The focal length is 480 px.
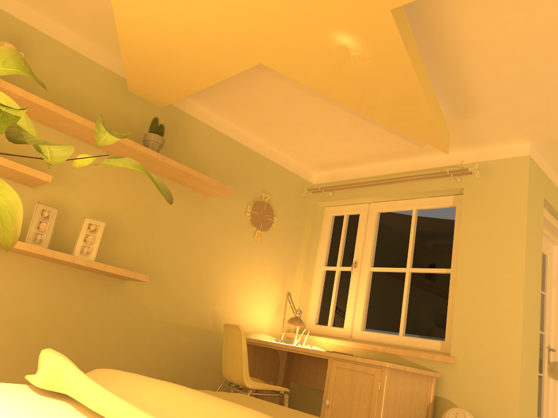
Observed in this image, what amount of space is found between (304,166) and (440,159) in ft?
4.31

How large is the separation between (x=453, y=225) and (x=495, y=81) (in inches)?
51.8

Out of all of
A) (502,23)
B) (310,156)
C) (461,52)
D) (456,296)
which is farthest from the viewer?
(310,156)

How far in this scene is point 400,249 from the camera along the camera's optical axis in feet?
13.4

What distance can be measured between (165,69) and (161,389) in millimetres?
1950

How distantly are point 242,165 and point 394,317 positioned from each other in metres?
1.79

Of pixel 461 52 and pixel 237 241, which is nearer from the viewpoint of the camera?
pixel 461 52

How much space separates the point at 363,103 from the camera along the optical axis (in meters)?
2.88

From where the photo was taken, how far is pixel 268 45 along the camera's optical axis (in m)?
2.50

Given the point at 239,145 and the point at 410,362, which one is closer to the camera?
the point at 410,362

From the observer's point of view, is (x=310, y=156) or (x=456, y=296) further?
(x=310, y=156)

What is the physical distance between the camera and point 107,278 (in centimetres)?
323

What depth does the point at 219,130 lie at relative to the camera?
4012 millimetres

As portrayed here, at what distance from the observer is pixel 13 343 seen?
9.21ft

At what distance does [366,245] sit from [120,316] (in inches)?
84.9

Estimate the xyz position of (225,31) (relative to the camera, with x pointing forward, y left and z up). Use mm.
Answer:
(2448, 269, 901)

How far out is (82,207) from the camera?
315 cm

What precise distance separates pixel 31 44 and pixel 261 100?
1534 millimetres

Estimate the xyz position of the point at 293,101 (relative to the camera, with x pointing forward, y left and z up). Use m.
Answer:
(3.51, -0.10, 0.78)

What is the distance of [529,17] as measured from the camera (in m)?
2.32

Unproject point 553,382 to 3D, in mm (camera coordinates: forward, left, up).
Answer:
(3963, -2255, -1423)

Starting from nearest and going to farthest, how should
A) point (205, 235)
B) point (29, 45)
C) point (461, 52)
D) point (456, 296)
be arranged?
point (461, 52) < point (29, 45) < point (456, 296) < point (205, 235)

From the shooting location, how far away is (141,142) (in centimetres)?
349
